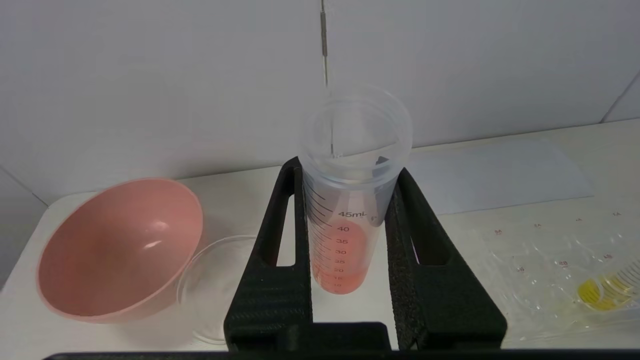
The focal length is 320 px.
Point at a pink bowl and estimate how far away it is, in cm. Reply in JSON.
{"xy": [121, 246], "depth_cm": 35.9}
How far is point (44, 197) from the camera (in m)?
0.434
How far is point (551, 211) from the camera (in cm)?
37.3
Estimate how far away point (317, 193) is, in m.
0.104
